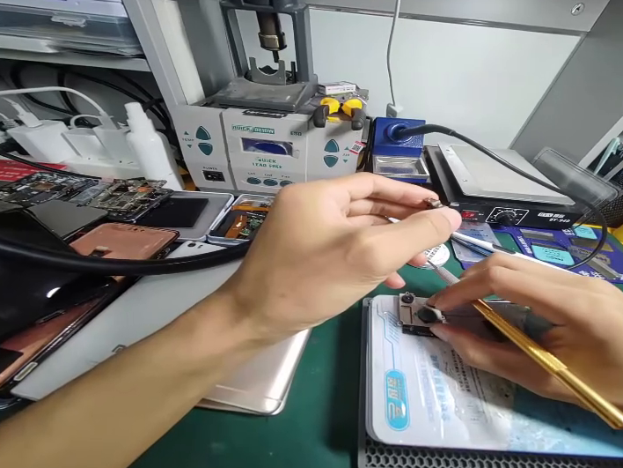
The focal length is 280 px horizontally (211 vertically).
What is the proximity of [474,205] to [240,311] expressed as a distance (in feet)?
0.975

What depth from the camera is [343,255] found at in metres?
0.103

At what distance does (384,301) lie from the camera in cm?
20.4

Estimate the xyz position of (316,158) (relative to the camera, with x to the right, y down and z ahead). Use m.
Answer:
(0.008, -0.105, 0.293)

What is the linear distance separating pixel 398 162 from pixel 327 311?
327 millimetres

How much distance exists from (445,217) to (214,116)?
0.864ft

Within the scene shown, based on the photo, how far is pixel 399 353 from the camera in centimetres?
17.4

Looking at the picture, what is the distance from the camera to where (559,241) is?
11.71 inches

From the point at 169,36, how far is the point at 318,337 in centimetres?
42.1

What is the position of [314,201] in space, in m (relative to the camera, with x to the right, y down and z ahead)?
(0.002, -0.019, 0.124)

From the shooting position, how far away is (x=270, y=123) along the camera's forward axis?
10.68 inches

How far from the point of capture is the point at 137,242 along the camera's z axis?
0.275 m

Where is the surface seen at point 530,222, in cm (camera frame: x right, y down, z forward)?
(27.0, -1.8, 30.9)

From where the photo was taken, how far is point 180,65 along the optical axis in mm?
331

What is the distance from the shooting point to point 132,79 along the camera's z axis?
15.98 inches

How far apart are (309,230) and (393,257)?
0.037 m

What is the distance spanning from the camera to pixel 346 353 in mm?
208

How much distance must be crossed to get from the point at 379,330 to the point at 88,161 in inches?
17.93
